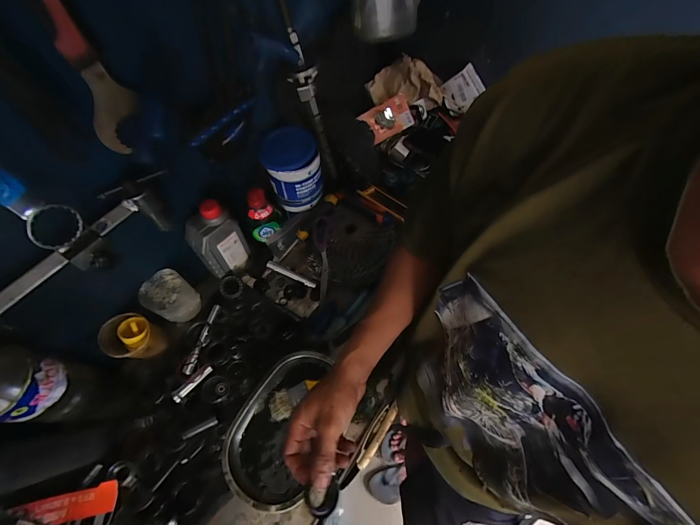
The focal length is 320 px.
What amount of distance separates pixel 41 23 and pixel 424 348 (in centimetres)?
53.5

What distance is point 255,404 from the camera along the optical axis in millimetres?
514

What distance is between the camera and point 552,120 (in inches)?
7.79

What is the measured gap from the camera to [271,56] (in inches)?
18.51

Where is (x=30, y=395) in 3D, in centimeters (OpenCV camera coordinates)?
(-35.1, 14.6, 35.0)

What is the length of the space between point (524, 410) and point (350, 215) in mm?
454

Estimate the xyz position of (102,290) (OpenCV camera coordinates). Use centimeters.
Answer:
(-36.7, 4.2, 47.4)

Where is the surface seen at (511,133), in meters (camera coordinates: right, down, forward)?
(0.110, -0.087, 0.216)

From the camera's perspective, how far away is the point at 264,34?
17.22 inches

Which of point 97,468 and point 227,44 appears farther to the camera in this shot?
point 97,468

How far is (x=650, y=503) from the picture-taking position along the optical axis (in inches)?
7.43

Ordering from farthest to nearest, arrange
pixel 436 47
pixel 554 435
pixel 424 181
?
pixel 436 47, pixel 424 181, pixel 554 435

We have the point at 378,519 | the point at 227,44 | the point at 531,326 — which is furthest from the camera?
the point at 378,519

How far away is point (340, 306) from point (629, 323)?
480 millimetres

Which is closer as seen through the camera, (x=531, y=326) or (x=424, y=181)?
(x=531, y=326)

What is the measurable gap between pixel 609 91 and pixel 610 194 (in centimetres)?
6.0

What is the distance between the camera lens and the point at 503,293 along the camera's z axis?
0.23 metres

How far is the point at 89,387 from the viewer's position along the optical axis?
1.465 feet

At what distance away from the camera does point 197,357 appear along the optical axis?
54.2cm

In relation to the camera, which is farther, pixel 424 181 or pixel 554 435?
pixel 424 181

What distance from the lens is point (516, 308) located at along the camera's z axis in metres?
0.23

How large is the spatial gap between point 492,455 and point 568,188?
1.001 feet

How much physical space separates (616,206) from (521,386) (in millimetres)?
149
